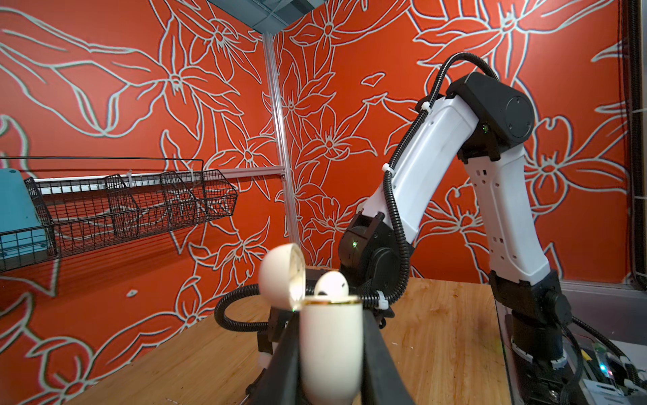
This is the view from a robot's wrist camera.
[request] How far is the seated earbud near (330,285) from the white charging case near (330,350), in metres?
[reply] That's roughly 0.018 m.
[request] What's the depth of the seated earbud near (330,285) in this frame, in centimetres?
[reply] 7.9 cm or so.
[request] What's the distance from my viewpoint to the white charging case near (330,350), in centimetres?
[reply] I'd say 6.8 cm.
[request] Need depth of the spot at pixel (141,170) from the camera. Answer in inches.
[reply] 22.8 in or so.
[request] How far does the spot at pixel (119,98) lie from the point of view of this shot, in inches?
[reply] 21.7 in.
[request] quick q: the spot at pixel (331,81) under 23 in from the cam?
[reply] nope
